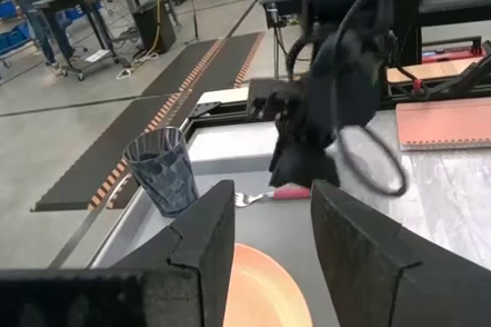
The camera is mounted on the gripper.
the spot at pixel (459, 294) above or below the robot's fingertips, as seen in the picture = below
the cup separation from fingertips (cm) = 39.7
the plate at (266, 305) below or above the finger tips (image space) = below
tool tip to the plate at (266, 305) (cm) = 31.9
